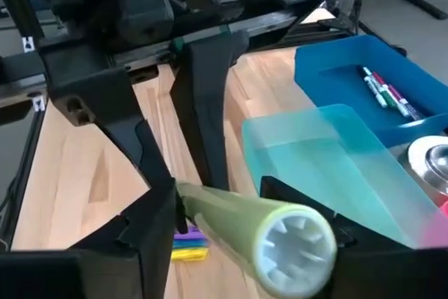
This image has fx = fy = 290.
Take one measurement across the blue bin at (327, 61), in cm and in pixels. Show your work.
Actual size ≈ 27.9 cm
Opposite edges: (308, 45), (438, 134)
Size in the image = √((438 − 308)² + (134 − 45)²) = 158 px
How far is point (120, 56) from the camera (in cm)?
13.1
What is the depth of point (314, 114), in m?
0.470
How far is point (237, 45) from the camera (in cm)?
13.0
